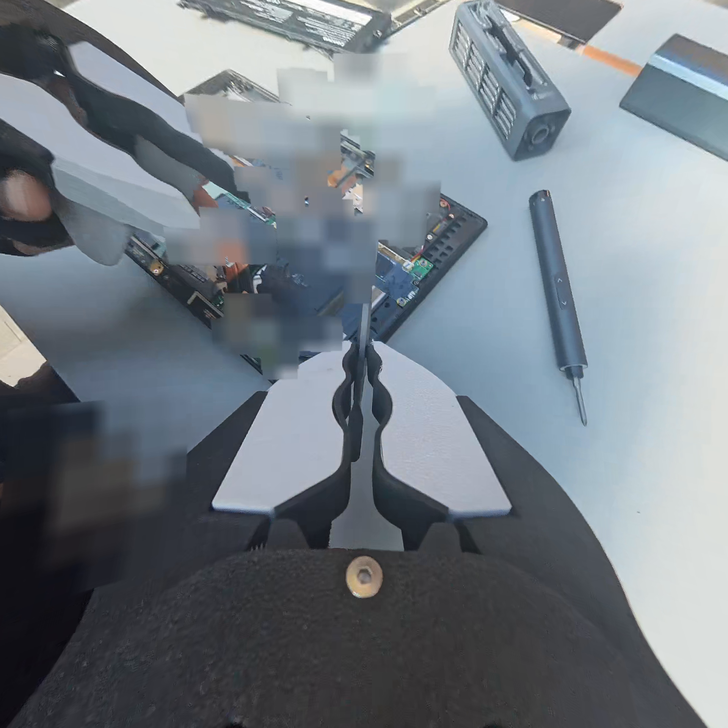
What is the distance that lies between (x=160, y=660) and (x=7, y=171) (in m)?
0.18

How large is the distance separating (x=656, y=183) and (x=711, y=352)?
16.1 centimetres

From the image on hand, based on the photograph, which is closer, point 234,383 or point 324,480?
point 324,480

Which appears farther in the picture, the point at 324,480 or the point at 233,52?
the point at 233,52

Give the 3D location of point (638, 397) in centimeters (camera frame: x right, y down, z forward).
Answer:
(19.0, 2.3, 21.1)

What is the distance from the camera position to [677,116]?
11.04 inches

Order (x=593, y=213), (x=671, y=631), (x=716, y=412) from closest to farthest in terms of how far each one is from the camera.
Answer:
1. (x=671, y=631)
2. (x=716, y=412)
3. (x=593, y=213)

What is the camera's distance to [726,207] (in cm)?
26.2

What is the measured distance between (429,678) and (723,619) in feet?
0.83

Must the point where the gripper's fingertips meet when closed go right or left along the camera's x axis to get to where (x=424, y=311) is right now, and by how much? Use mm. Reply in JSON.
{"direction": "right", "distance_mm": 47}

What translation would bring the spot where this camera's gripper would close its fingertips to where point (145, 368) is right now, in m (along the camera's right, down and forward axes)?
(-0.161, 0.012, 0.081)

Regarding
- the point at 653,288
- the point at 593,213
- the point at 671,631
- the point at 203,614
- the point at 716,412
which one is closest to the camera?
the point at 203,614

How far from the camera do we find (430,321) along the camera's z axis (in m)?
0.23

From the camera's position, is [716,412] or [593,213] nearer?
[716,412]

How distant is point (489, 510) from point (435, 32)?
50.3 centimetres

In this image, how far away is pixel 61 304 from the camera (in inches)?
9.57

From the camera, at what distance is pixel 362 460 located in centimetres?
20.1

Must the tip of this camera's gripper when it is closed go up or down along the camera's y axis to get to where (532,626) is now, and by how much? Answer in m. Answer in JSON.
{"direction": "down", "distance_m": 0.047}

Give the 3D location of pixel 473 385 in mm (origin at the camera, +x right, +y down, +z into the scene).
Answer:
(78, 15, 216)

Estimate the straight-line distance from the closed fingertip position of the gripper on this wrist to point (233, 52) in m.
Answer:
0.42

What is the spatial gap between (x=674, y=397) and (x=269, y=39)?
52.9 centimetres

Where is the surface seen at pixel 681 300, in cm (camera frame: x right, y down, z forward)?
(24.4, -4.8, 23.4)

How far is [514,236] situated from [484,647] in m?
0.28

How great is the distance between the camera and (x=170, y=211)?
0.434ft

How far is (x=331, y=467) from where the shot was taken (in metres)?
0.07

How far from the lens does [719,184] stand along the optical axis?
27.0 cm

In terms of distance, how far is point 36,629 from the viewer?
18.5cm
